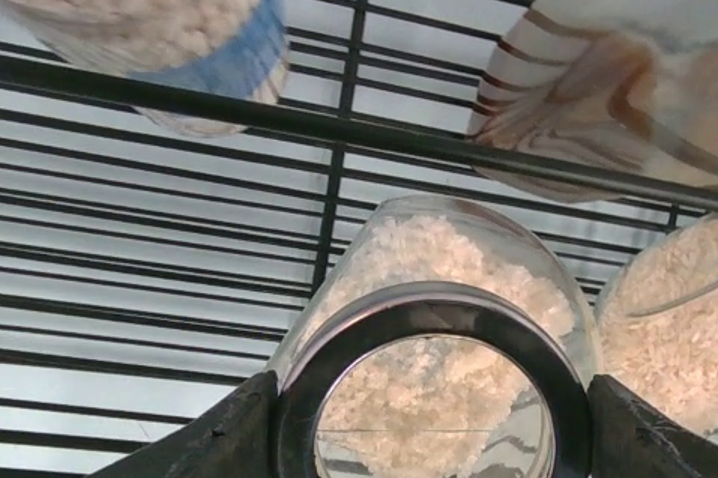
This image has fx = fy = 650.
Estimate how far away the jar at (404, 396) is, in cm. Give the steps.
True size ≈ 6.3 cm
Edge pixels: (281, 396), (585, 396)
Size in pixels = 585 − 281 = 304 px
Depth = focal length × true size ÷ size in pixels = 650 × 6.3 ÷ 304 = 13.5 cm
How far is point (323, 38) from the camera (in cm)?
36.3
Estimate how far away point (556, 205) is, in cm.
40.0
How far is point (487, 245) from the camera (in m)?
0.149
